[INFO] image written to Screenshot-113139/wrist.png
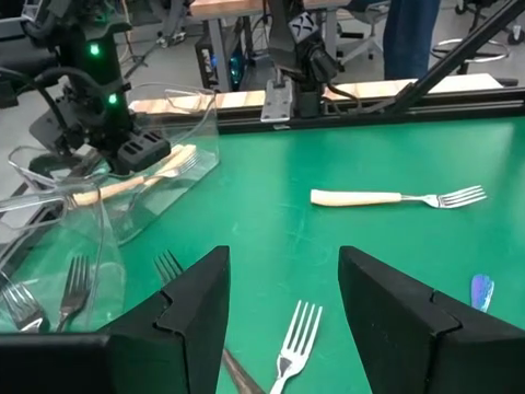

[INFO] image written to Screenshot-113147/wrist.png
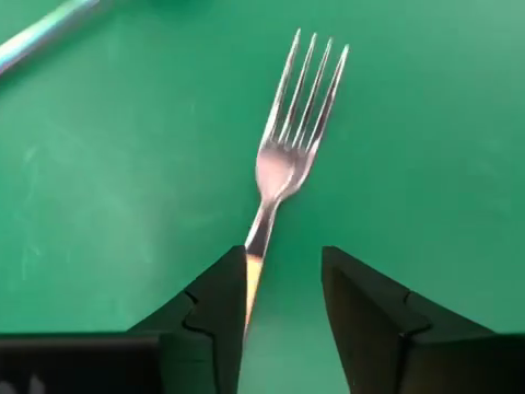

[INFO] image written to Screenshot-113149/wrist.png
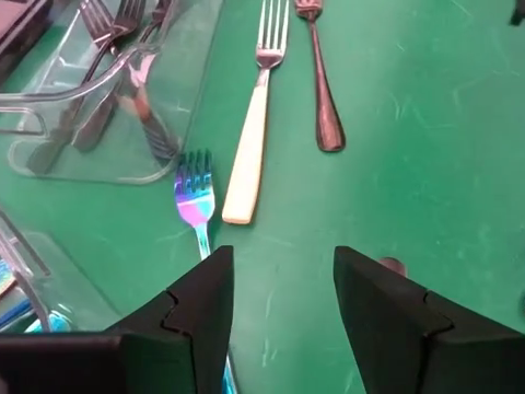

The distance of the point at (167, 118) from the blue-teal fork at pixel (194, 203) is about 85 mm.
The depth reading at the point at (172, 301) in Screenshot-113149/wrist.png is 69 mm.
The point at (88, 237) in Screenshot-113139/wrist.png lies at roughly 442 mm from the camera.
